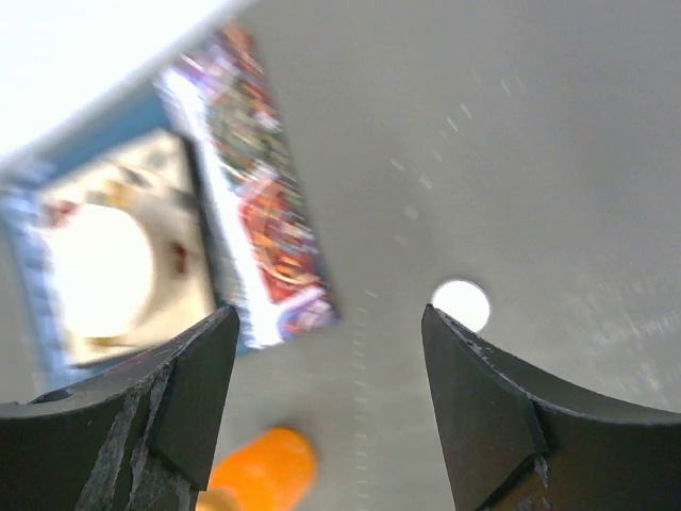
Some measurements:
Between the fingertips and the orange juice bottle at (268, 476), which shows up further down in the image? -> The orange juice bottle at (268, 476)
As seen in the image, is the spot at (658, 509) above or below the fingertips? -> Below
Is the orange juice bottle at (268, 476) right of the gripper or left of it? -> Left
